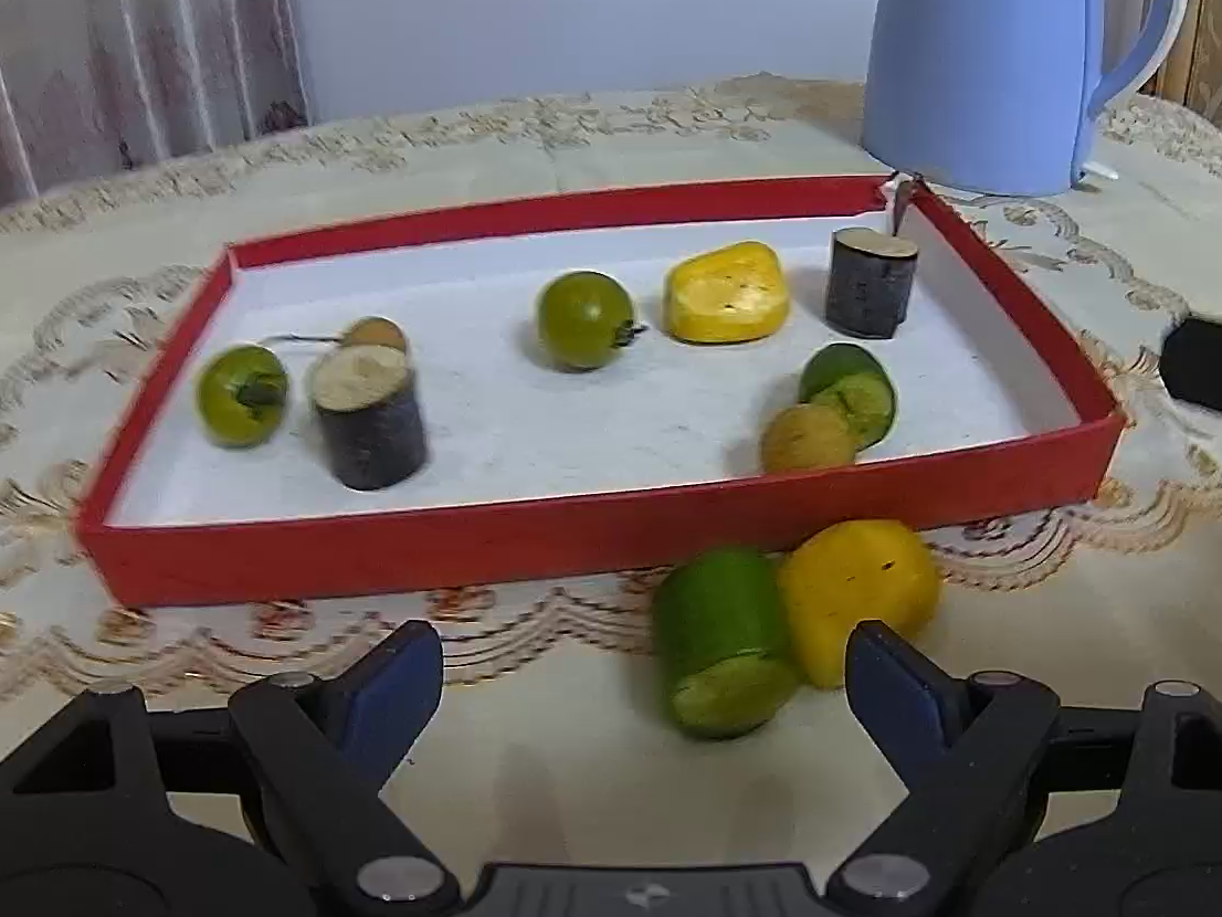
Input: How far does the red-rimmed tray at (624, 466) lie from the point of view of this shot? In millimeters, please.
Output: Approx. 259 mm.
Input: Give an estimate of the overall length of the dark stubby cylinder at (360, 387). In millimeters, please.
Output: Approx. 45 mm.
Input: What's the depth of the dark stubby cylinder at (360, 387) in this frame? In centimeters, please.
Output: Approx. 23.5 cm.
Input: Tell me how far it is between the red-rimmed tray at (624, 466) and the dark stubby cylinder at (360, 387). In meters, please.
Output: Approx. 0.085 m.
